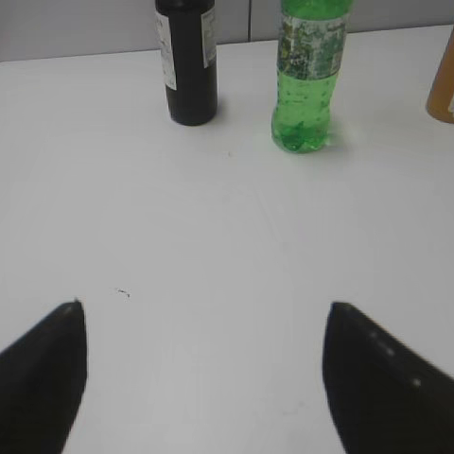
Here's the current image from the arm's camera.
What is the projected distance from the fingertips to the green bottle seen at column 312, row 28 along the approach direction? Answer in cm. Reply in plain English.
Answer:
To be level with the green bottle seen at column 312, row 28, the gripper must still advance 31.0 centimetres.
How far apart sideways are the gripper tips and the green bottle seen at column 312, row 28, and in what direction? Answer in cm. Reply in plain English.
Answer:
The off-center distance of the green bottle seen at column 312, row 28 from the gripper centerline is 9.2 centimetres right.
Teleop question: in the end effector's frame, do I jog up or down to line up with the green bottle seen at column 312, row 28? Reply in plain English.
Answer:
In the gripper's own frame, pointing straight at the green bottle seen at column 312, row 28 requires the gripper to move up.
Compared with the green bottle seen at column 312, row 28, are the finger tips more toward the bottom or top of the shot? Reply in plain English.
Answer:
The finger tips are nearer the bottom of the shot than the green bottle seen at column 312, row 28.
